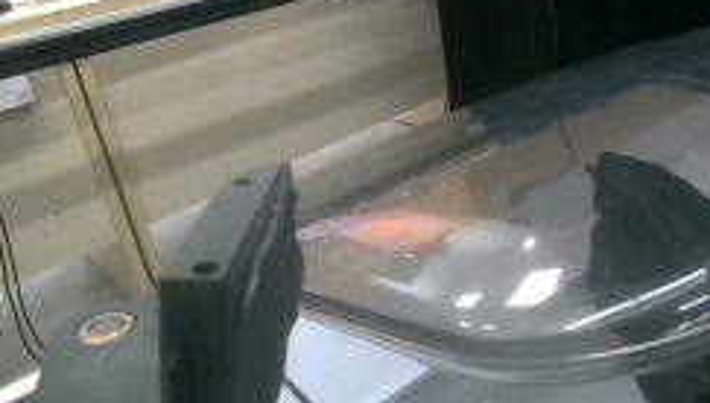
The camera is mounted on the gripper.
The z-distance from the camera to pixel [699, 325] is 0.07 m.
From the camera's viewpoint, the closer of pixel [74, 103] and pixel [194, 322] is pixel [194, 322].
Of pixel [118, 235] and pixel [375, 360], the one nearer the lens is pixel [375, 360].
